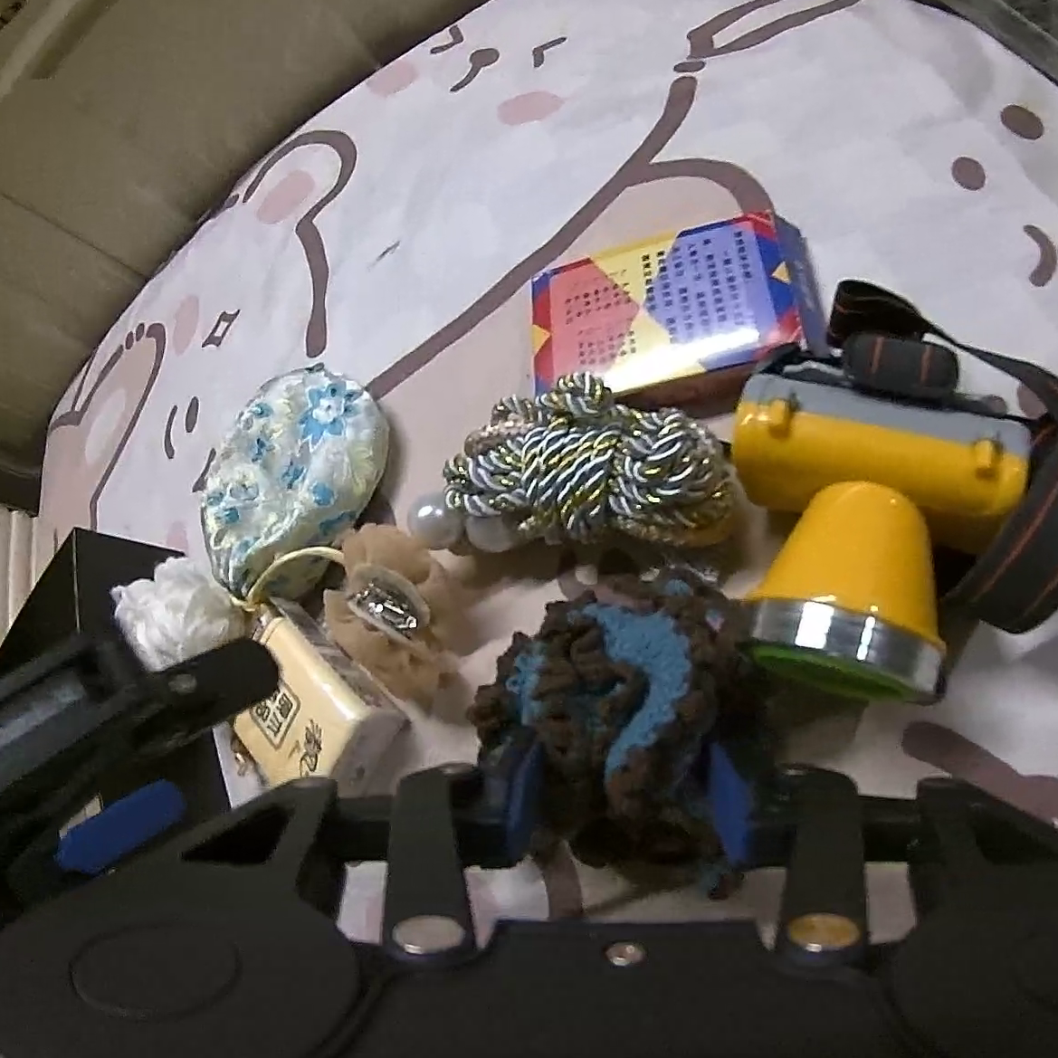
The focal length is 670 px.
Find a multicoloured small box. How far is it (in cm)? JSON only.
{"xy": [674, 316], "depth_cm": 19.6}
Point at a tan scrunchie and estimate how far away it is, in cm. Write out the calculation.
Location: (414, 663)
Opposite edges: (353, 659), (436, 561)
Apparent size = sqrt((436 - 353)^2 + (659 - 561)^2) = 128 px
True size ≈ 3.9 cm
Depth = focal length * true size / apparent size = 670 * 3.9 / 128 = 20.4 cm
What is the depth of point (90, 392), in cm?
38.8
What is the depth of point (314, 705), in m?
0.208
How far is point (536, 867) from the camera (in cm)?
19.8
